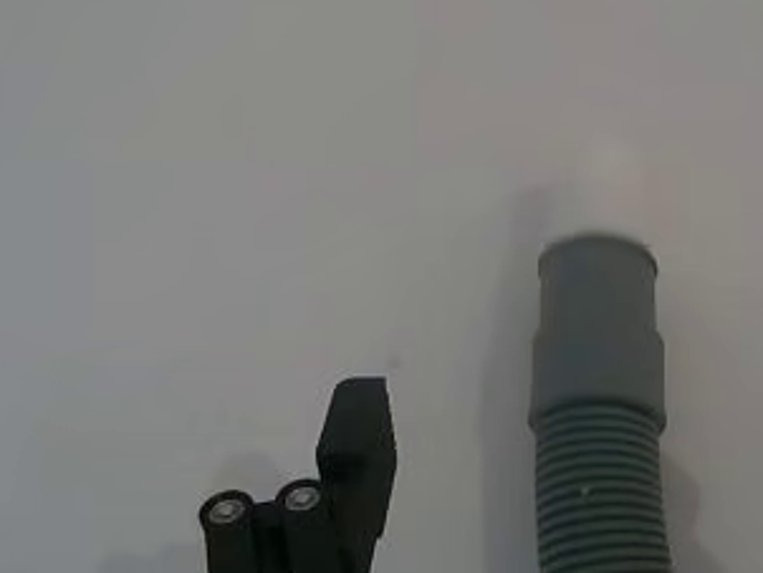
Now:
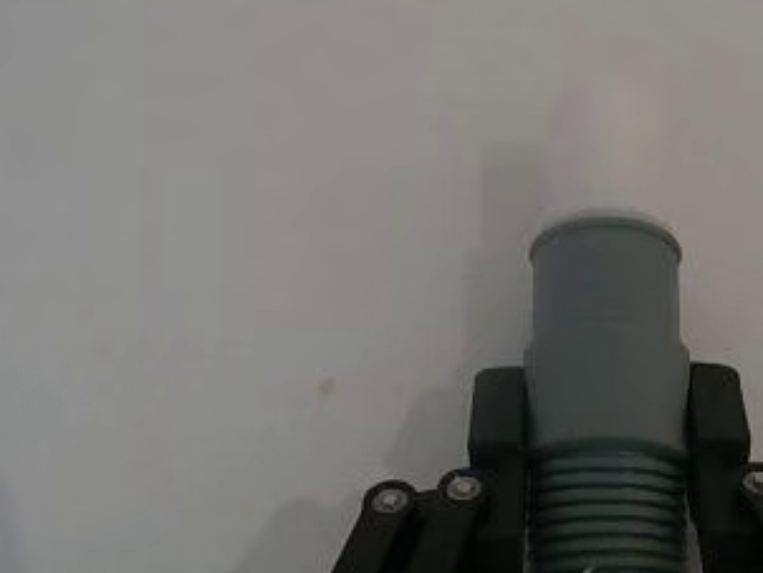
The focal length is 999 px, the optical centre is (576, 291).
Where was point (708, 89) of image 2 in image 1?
[689, 117]
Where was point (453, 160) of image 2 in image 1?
[484, 181]
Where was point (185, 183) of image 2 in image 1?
[275, 207]
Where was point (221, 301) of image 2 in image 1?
[305, 296]
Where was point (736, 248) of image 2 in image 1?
[711, 241]
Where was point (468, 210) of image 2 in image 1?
[497, 220]
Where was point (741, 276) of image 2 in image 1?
[715, 263]
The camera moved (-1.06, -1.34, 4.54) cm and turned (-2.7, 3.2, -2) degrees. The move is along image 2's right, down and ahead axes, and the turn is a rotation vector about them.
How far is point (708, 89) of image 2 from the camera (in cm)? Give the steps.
Same point in image 1: (689, 117)
Lens distortion: small
With the camera's turn undone = (689, 117) rotated by (2.7, -3.2, 2) degrees = (640, 72)
Parallax in x = 640 - 708 = -68 px
Pixels from centre = 640 - 576 = 64 px
Depth = (focal length * move right - pixels from centre * move ahead) / parallax = (999 * (-1.06) - 64 * 4.54) / (-68) = (-1058.94 - 290.56) / (-68) = -1349.5 / (-68) = 19.8 cm
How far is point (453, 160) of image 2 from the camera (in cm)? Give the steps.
Same point in image 1: (484, 181)
Lens distortion: small
With the camera's turn undone = (484, 181) rotated by (2.7, -3.2, 2) degrees = (431, 128)
Parallax in y = 128 - 160 = -32 px
Pixels from centre = 128 - 291 = -163 px
Depth = (focal length * move down - pixels from centre * move ahead) / parallax = (999 * (-1.34) - (-163) * 4.54) / (-32) = (-1338.66 - (-740.02)) / (-32) = -598.64 / (-32) = 18.7 cm
